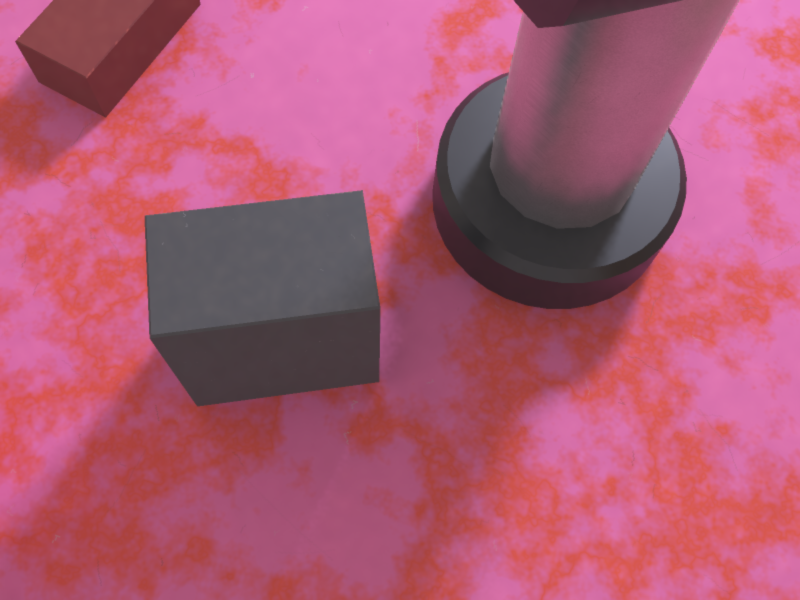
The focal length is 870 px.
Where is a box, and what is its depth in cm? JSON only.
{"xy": [264, 297], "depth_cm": 27.3}
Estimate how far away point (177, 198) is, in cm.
37.5
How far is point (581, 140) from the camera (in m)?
0.281
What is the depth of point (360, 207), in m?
0.286
